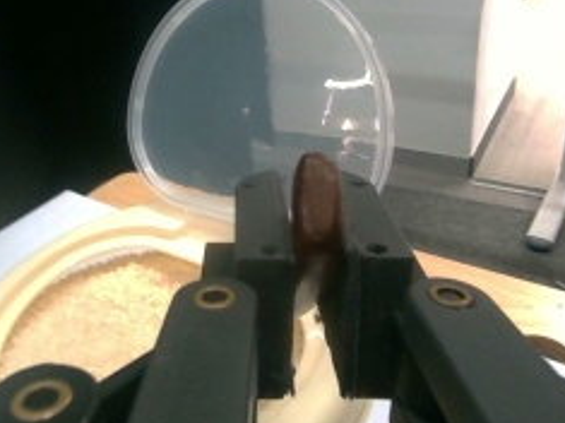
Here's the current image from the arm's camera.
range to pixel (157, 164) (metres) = 0.309
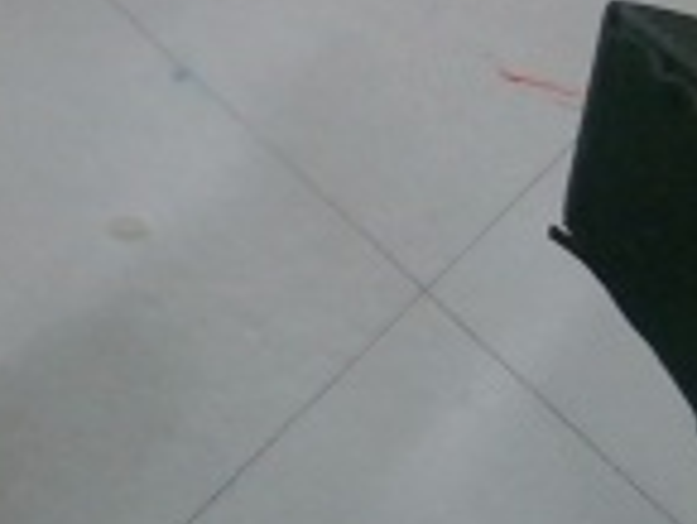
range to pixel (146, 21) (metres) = 0.163
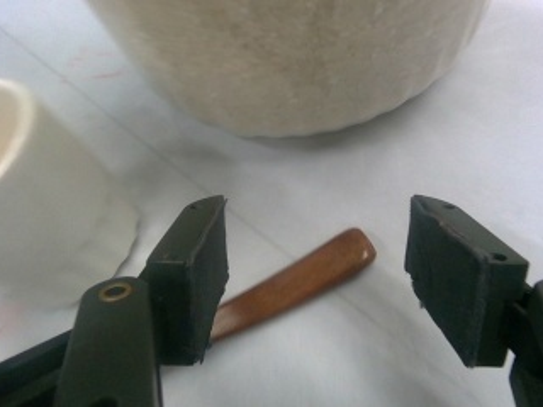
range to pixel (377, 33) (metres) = 0.109
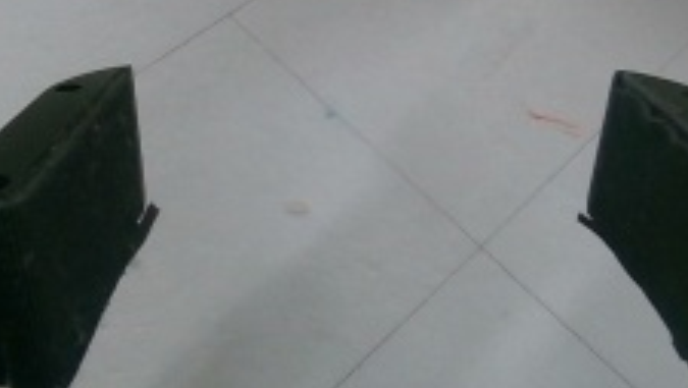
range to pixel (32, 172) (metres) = 0.075
